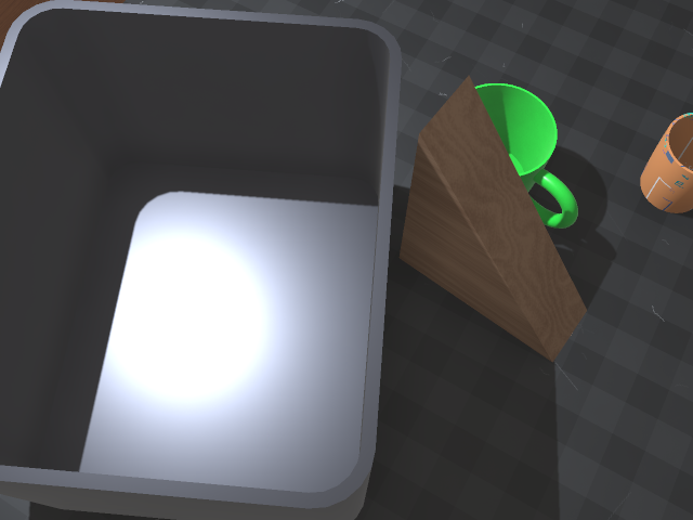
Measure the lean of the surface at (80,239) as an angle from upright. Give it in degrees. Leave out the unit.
0

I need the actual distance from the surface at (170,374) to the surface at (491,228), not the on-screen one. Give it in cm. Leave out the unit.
22.0

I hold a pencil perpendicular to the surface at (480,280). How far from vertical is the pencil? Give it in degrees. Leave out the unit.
90

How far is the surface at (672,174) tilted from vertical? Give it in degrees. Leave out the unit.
3

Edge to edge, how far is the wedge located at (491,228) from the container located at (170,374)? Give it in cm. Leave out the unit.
1.1

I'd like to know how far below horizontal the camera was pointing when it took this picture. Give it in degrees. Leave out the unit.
66

